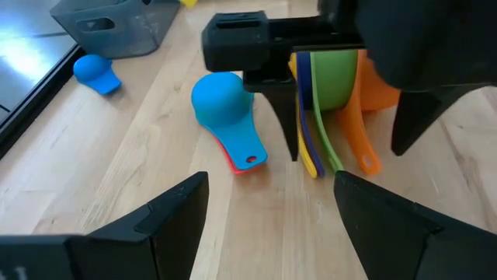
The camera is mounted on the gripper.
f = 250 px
In this frame rotated by 180 degrees, is the green cup at (334,78) to the right or left of the light blue cup at (221,101)?

Left.

Suppose wrapping paper unrolled sideways across the frame reached the light blue cup at (221,101) first and the green cup at (334,78) second. Which edge, right or left, did it start at?

Left.

Rotate this image 180 degrees: would the green cup at (334,78) then appear lower than the red cup at (235,169)?

Yes.

